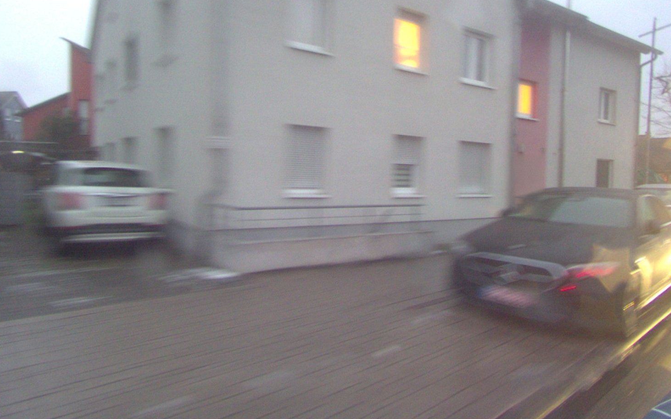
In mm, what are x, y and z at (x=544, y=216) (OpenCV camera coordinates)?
(3150, 85, 7142)

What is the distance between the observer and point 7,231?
9.27m

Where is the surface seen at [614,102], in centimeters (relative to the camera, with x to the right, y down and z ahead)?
(1127, -422, 1912)

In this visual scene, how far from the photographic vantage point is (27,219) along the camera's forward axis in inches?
421

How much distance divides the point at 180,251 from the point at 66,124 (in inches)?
952

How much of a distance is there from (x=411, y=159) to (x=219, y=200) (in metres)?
4.80

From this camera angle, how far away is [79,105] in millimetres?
27976

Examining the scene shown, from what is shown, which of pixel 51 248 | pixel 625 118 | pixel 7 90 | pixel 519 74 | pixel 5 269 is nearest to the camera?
pixel 5 269

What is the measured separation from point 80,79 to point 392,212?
27.1 meters

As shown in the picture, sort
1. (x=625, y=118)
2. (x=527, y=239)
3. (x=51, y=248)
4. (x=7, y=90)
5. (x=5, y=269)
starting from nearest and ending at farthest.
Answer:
(x=527, y=239)
(x=5, y=269)
(x=51, y=248)
(x=625, y=118)
(x=7, y=90)

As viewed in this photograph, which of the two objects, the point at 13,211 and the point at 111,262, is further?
the point at 13,211

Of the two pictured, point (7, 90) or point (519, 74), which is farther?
point (7, 90)

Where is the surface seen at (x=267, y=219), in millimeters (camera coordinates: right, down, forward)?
(-1247, 173, 8281)

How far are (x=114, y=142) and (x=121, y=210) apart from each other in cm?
802

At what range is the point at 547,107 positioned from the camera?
1437 centimetres

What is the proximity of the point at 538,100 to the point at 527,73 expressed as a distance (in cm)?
99

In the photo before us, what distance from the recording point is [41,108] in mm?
30853

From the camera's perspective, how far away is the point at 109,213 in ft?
23.5

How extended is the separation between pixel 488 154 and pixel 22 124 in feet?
108

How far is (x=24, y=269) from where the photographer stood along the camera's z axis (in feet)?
20.5

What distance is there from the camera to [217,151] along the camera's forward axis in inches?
299

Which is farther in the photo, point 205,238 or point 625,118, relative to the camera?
point 625,118

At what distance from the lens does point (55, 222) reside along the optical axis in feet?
22.0
